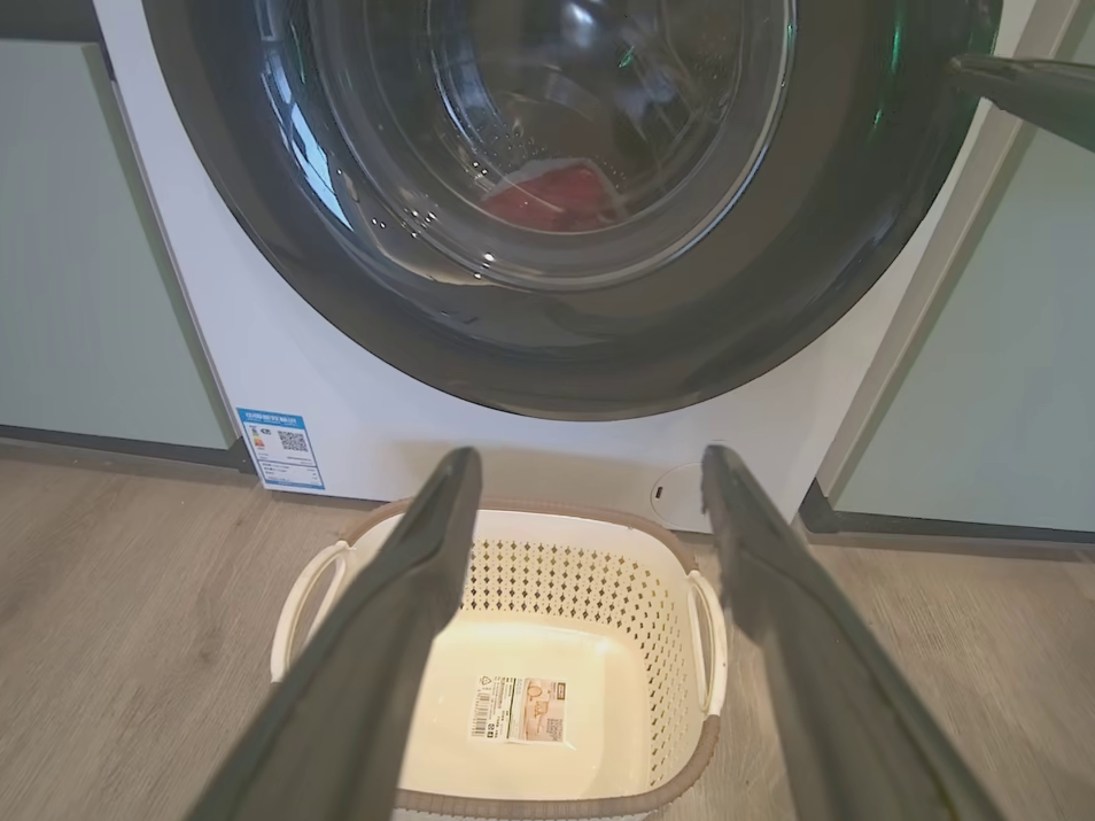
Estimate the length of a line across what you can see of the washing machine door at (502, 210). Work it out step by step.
Physical span ≈ 48.2 cm
Opposite edges: (231, 210), (927, 210)
Apparent span = 927 - 231 = 696 px
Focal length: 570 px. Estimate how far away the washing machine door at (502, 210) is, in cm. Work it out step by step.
Depth = focal length * physical span / apparent span = 570 * 48.2 / 696 = 39.5 cm
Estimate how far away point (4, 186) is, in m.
0.44
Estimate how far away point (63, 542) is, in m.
0.62
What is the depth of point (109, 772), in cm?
44.6
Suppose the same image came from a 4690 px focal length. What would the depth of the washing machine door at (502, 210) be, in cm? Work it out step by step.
Depth = focal length * physical span / apparent span = 4690 * 48.2 / 696 = 324.8 cm
